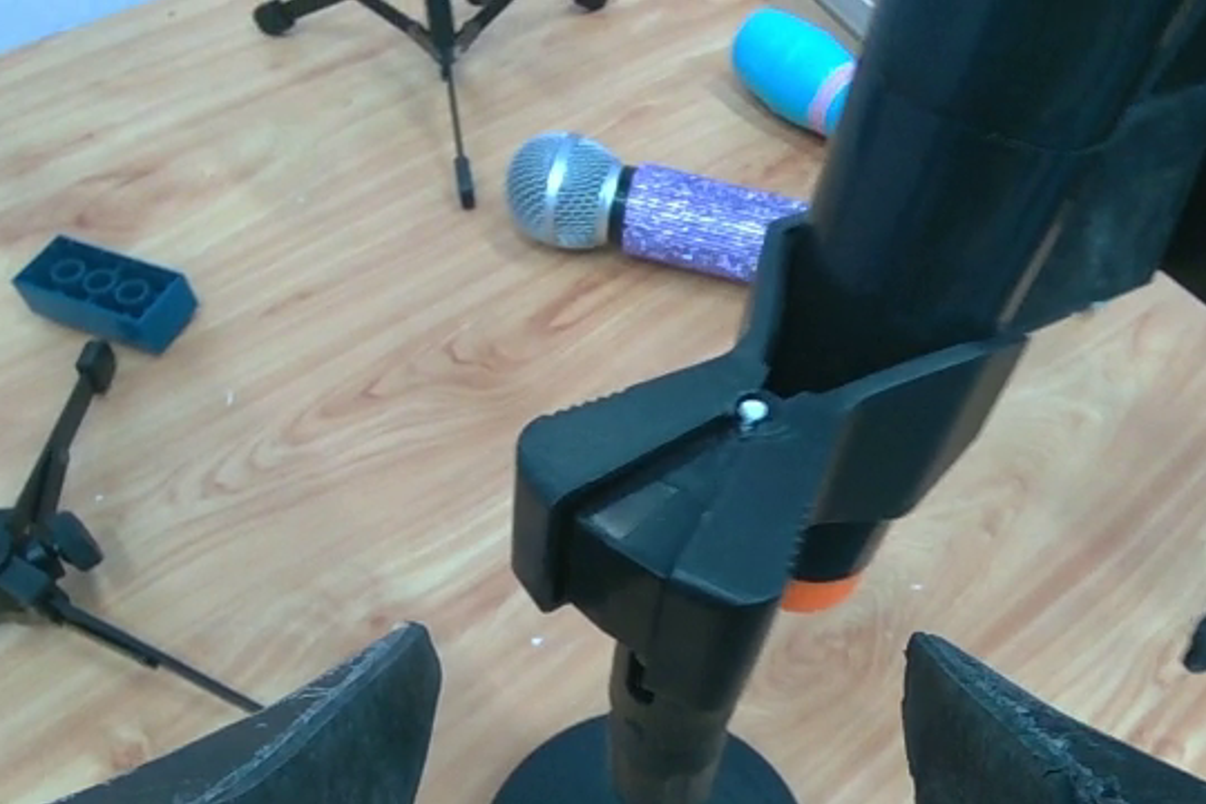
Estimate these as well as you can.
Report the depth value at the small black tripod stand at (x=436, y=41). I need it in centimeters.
49.4 cm
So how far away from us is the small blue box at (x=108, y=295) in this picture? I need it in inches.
16.0 in
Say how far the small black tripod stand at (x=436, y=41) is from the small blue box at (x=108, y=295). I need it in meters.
0.212 m
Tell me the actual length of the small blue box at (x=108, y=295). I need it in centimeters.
7.2 cm
